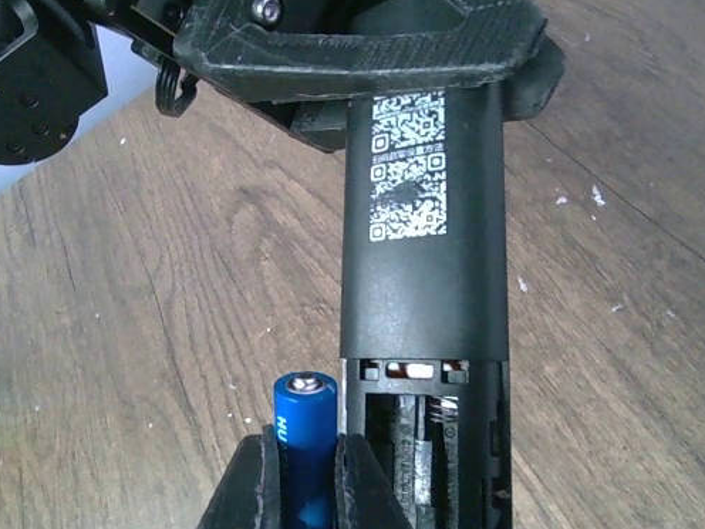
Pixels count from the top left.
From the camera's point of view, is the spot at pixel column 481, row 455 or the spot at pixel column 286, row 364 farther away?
The spot at pixel column 286, row 364
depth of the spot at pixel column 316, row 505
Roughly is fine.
Around 0.09 metres
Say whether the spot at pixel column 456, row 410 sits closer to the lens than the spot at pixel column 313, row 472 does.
No
